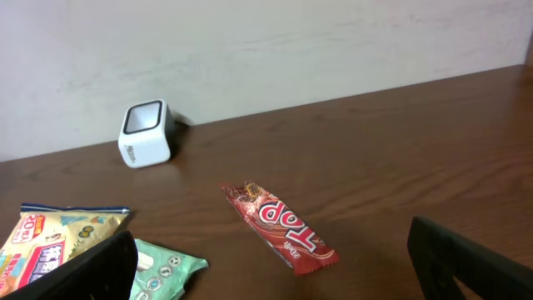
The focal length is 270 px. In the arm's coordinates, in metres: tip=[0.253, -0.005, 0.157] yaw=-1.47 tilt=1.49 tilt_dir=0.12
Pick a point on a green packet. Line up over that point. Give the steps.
Green packet: pixel (167, 267)
Where the gripper would land: below the image
Error right in the image ≈ -0.122 m
Error up in the image ≈ 0.108 m
Image right, in the arm's axes = (cos(yaw), sin(yaw)) = (cos(-1.47), sin(-1.47)) = (0.101, -0.995)
Image up, in the arm's axes = (-sin(yaw), cos(yaw)) = (0.995, 0.101)
Move = error right × image right + error up × image up = -0.122 × (0.101, -0.995) + 0.108 × (0.995, 0.101) = (0.095, 0.132) m
New position = tip + move = (0.253, -0.005) + (0.095, 0.132) = (0.348, 0.127) m
Length of the move = √(0.095² + 0.132²) = 0.163 m
Already lined up (within 0.02 m)? 0.163 ≥ 0.02, so no
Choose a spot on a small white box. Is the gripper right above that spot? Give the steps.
Small white box: pixel (148, 128)
Where the gripper would land: below the image
Error right in the image ≈ -0.227 m
Error up in the image ≈ 0.367 m
Image right, in the arm's axes = (cos(yaw), sin(yaw)) = (cos(-1.47), sin(-1.47)) = (0.101, -0.995)
Image up, in the arm's axes = (-sin(yaw), cos(yaw)) = (0.995, 0.101)
Move = error right × image right + error up × image up = -0.227 × (0.101, -0.995) + 0.367 × (0.995, 0.101) = (0.342, 0.263) m
New position = tip + move = (0.253, -0.005) + (0.342, 0.263) = (0.595, 0.258) m
Length of the move = √(0.342² + 0.263²) = 0.431 m
Lined up (within 0.02 m)? 0.431 ≥ 0.02, so no
